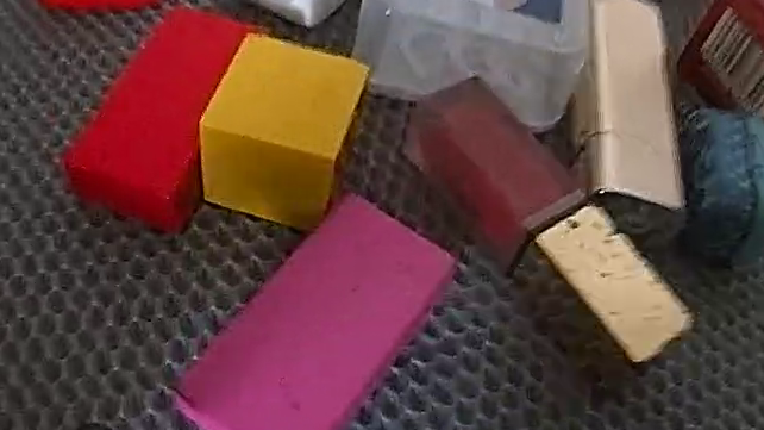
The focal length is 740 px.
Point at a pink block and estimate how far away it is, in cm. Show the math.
Pixel: (318, 343)
Endpoints: (258, 292), (379, 383)
Span in the image = √((379 − 258)² + (383 − 292)²) = 151 px
Real span ≈ 3.5 cm
Distance = focal length × real span / span in the image = 740 × 3.5 / 151 = 17.2 cm
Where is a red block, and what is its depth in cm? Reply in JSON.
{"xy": [151, 117], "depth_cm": 18.0}
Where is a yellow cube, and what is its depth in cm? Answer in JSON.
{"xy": [282, 129], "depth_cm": 17.0}
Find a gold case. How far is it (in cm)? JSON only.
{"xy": [633, 99], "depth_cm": 19.7}
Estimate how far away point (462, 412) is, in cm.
16.6
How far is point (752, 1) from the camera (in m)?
0.21
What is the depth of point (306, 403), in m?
0.16
